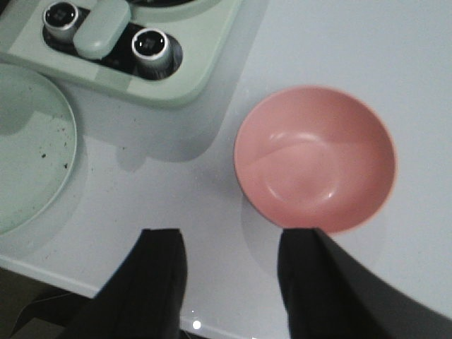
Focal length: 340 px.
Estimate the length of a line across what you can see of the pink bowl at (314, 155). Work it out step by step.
Physical size ≈ 13.6 cm
Edge pixels: (235, 150), (396, 166)
Apparent size = √((396 − 235)² + (166 − 150)²) = 162 px
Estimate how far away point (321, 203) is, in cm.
31.6
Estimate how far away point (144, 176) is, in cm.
34.3
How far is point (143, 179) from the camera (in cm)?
34.2
